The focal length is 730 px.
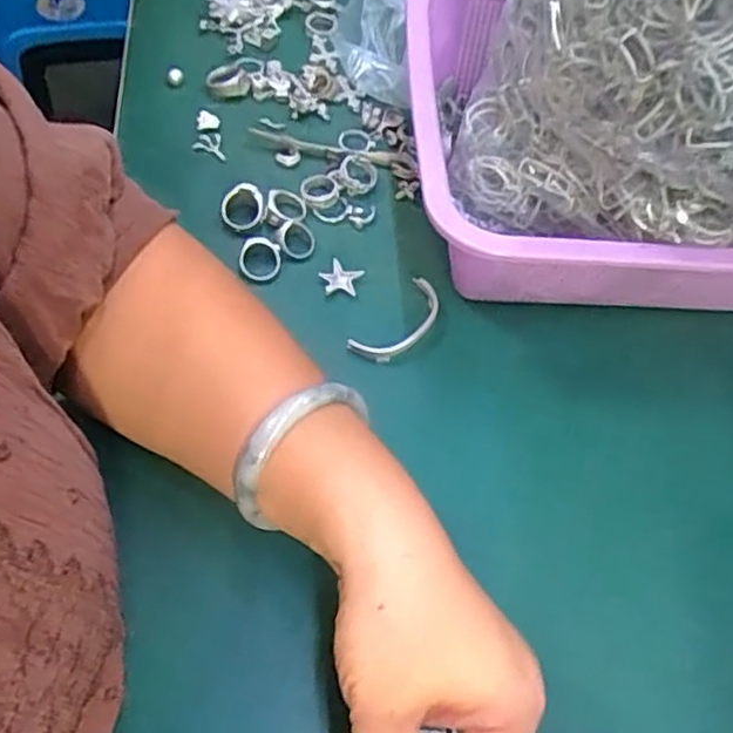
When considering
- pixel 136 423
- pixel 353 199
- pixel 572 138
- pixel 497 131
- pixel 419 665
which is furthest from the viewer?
pixel 353 199

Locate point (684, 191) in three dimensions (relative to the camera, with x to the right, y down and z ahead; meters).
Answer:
(0.145, -0.079, 0.336)

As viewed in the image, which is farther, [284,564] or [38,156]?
[284,564]

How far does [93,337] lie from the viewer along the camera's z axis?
305mm

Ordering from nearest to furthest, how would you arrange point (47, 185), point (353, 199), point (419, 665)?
point (419, 665) < point (47, 185) < point (353, 199)

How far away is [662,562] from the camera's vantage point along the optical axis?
13.74 inches

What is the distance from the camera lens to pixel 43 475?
23.9cm

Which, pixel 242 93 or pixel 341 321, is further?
pixel 242 93

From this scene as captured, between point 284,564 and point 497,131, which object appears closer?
point 284,564

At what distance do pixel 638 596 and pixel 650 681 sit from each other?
1.53 inches

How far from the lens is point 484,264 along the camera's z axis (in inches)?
14.13

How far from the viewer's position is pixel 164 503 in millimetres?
334

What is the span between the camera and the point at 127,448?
0.338 m

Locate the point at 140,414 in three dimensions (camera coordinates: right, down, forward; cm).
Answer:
(-9.7, 2.1, 31.2)

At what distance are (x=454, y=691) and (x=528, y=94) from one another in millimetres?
291

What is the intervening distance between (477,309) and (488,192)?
2.71 inches

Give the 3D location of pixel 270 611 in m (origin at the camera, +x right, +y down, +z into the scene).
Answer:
(-0.043, 0.111, 0.321)

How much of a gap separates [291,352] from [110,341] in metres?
0.074

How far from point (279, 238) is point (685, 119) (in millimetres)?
222

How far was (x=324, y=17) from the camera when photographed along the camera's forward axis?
1.768ft

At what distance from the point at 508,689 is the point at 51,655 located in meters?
0.149

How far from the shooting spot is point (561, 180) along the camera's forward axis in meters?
0.374

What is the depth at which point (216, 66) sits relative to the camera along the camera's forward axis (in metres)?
0.498
